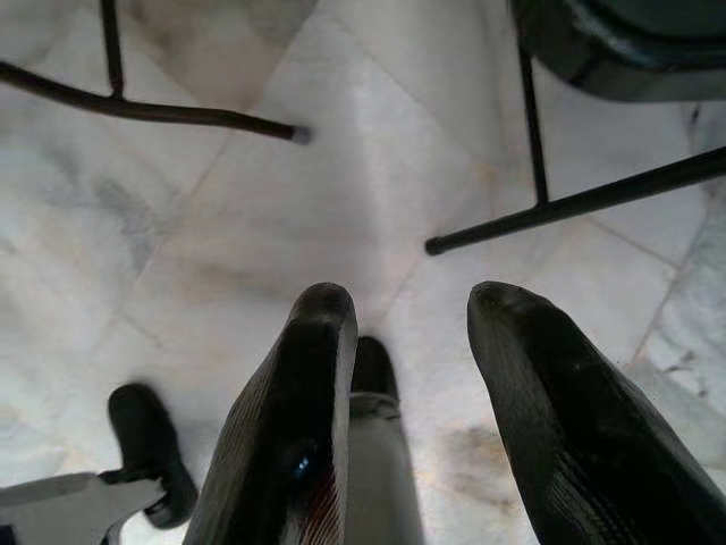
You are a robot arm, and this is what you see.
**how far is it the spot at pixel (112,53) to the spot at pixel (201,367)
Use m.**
0.412

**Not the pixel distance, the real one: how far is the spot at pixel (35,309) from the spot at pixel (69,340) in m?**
0.069

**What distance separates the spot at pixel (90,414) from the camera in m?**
0.634

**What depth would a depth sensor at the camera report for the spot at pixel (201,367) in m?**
0.635

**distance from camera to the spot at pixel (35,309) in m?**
0.651

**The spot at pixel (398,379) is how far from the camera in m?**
0.627

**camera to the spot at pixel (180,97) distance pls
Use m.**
0.673

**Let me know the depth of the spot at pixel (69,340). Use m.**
0.645

